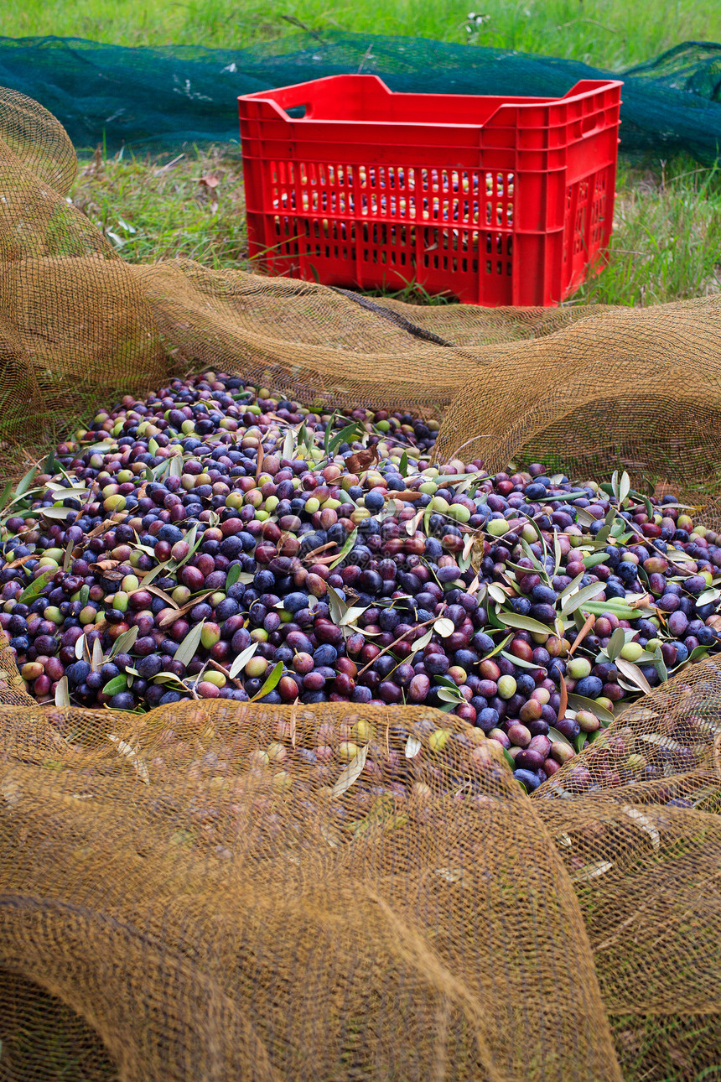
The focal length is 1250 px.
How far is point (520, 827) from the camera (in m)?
1.042
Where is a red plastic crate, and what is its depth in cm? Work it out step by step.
Pixel: (433, 189)
Edges: (245, 179), (611, 195)
Apparent size = √((611 - 245)² + (195 - 179)²) = 366 px
Actual size ≈ 57.0 cm
Depth = focal length · actual size / apparent size = 1250 · 57.0 / 366 = 194.7 cm
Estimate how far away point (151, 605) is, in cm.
129.2
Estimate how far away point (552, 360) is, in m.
1.495
